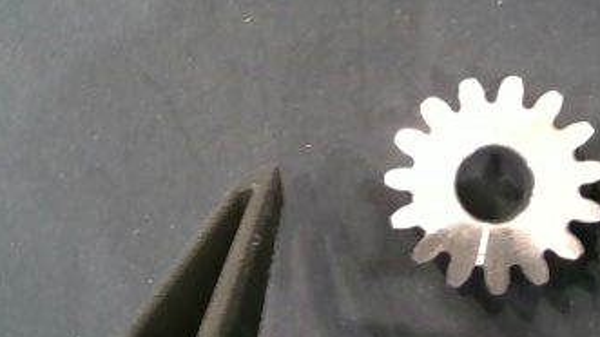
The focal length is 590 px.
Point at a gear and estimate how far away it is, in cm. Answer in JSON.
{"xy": [501, 131], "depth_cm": 11.4}
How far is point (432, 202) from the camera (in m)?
0.115
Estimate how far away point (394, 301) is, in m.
0.144
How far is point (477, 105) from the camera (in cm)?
11.5
